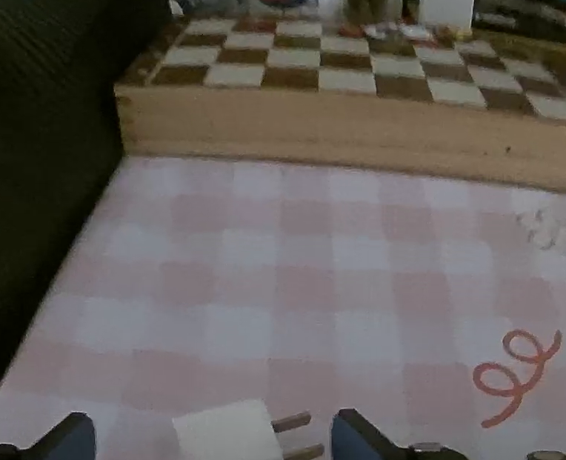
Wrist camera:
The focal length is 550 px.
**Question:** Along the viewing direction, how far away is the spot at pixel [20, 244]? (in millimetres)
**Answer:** Approx. 228 millimeters

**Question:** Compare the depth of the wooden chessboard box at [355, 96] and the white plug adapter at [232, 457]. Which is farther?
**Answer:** The wooden chessboard box

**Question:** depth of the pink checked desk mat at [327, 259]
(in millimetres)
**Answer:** Approx. 248 millimeters

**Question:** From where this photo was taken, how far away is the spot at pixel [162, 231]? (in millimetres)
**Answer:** Approx. 261 millimeters

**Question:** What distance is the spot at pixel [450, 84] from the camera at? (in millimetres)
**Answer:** Approx. 301 millimeters

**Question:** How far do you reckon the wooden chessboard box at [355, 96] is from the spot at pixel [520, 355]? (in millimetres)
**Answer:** Approx. 152 millimeters

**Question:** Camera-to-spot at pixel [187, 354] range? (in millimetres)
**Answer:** Approx. 204 millimeters

